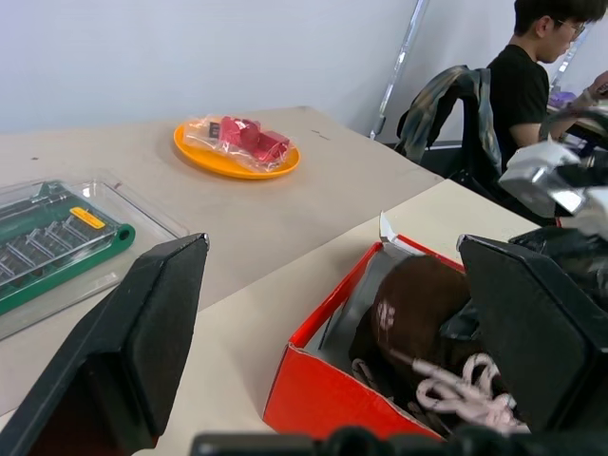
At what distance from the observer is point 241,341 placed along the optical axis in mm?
299

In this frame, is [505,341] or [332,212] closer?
[505,341]

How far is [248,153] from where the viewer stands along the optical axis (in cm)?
54.2

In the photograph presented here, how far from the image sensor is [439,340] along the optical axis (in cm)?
23.7

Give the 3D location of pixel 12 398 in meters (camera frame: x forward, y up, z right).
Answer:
(0.226, -0.104, -0.178)

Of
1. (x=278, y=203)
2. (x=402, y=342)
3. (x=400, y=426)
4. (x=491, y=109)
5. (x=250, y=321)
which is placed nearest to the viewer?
(x=400, y=426)

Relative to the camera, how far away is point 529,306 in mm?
73

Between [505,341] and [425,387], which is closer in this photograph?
[505,341]

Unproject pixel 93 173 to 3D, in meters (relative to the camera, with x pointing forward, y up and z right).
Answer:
(0.434, 0.066, -0.246)

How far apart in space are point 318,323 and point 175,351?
0.173 m

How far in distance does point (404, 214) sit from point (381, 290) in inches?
12.12

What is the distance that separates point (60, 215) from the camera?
1.073 ft

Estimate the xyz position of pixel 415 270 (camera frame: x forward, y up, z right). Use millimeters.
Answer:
(270, -30, 82)

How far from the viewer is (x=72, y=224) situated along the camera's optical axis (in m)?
0.319

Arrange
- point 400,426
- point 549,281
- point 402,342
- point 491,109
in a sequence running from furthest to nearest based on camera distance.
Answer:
1. point 491,109
2. point 402,342
3. point 400,426
4. point 549,281

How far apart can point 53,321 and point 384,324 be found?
0.795ft

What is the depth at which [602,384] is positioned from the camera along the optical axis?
6.2 centimetres

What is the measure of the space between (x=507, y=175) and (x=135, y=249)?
12.38 inches

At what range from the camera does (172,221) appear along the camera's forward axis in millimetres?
399

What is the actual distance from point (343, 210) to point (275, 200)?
0.318 ft

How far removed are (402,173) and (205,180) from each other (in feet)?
1.230

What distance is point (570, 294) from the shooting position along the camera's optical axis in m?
0.068
